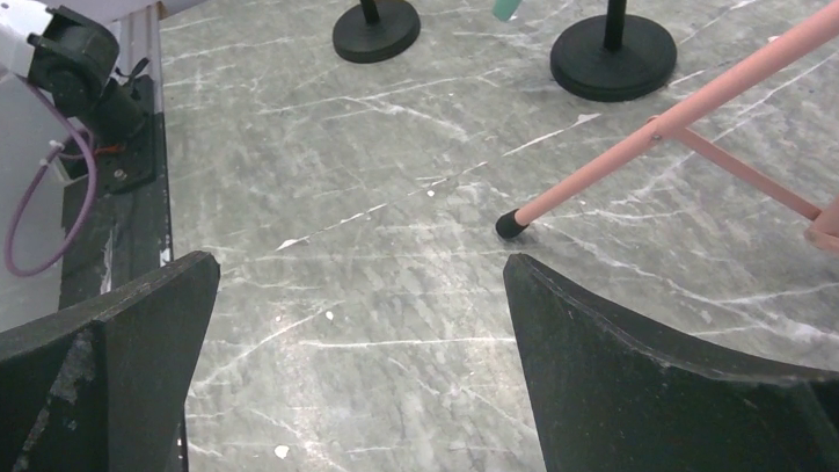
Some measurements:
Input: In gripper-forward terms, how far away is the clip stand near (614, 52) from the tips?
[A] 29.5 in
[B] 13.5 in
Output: [B]
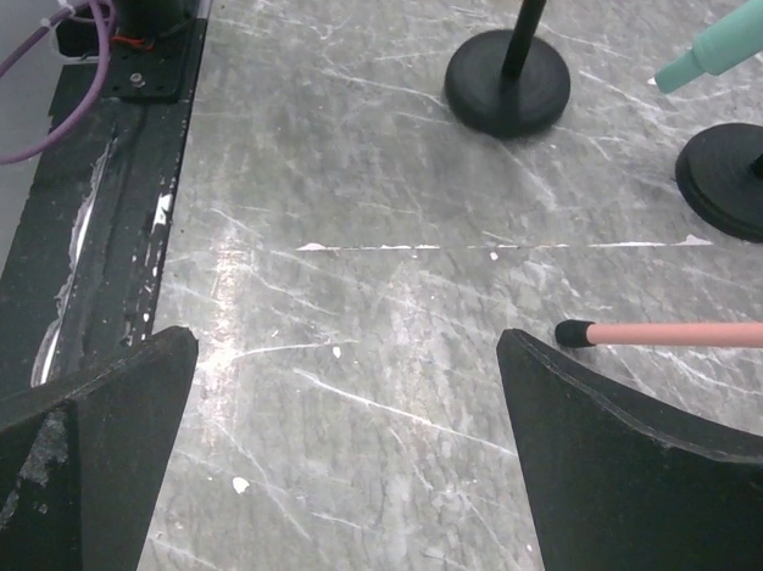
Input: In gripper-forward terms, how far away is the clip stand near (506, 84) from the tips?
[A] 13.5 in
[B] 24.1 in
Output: [A]
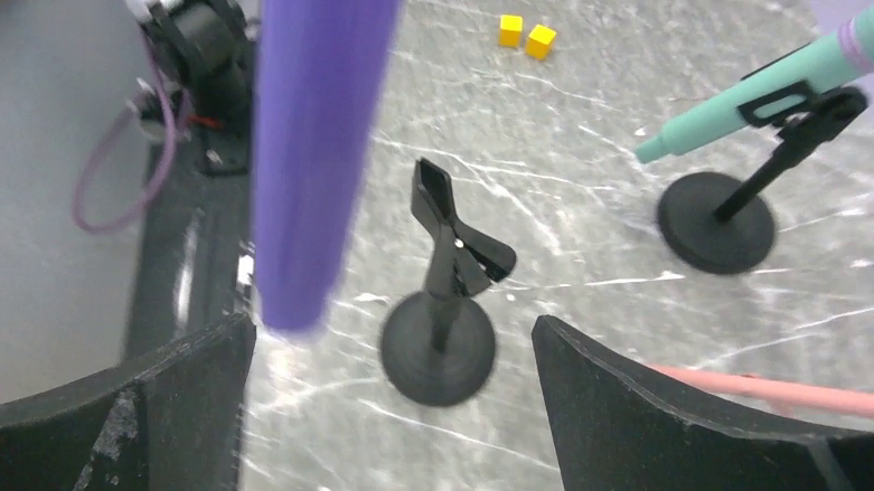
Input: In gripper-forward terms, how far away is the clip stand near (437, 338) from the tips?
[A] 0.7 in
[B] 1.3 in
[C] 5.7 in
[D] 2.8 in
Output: [C]
